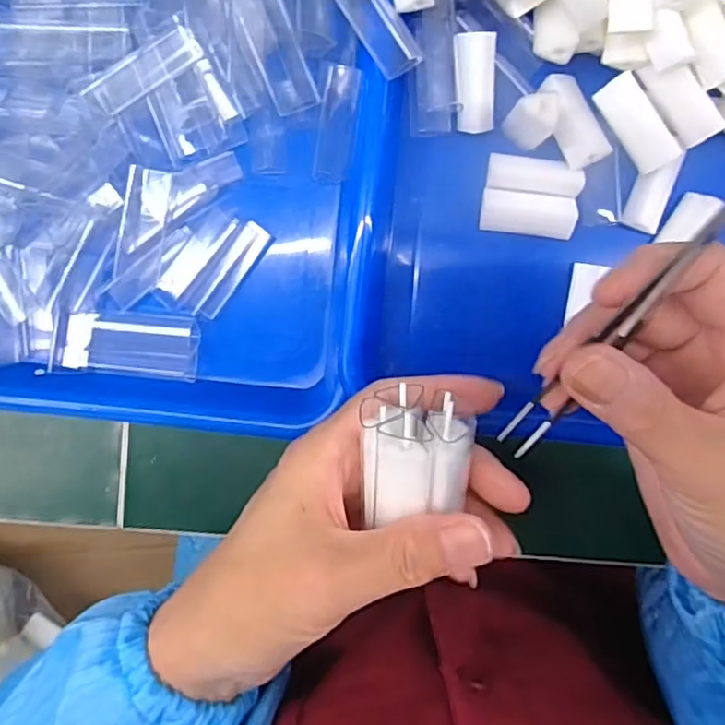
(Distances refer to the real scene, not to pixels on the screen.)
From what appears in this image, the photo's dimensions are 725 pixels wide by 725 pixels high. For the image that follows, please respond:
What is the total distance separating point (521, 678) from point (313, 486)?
11.4 cm

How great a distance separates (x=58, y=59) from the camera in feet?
0.97

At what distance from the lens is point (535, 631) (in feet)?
0.99

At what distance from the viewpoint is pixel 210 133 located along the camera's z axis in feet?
0.97

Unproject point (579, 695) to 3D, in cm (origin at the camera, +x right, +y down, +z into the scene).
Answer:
(8.5, 12.5, 25.6)

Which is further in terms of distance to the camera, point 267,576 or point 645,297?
point 267,576

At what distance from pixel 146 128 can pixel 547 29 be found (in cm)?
19.7

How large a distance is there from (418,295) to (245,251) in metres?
0.09

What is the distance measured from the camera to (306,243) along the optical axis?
0.31 meters

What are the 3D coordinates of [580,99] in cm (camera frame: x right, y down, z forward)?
(10.3, -12.6, 27.3)

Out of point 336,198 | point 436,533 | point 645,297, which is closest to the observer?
point 645,297

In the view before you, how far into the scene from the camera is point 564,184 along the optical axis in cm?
28.7

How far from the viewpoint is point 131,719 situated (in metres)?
0.24

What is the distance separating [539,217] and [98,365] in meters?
0.24

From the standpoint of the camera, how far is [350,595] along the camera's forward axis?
0.22 metres

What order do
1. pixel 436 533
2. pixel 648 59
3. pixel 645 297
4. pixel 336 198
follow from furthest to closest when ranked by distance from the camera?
pixel 336 198
pixel 648 59
pixel 436 533
pixel 645 297

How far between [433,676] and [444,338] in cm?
14.6

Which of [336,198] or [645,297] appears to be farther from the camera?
[336,198]

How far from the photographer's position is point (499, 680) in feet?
0.84

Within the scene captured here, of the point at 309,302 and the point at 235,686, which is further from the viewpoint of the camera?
the point at 309,302

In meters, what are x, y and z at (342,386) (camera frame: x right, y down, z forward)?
(-0.009, 0.008, 0.295)

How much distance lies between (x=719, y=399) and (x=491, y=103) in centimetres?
16.8

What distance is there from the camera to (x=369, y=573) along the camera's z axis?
224mm
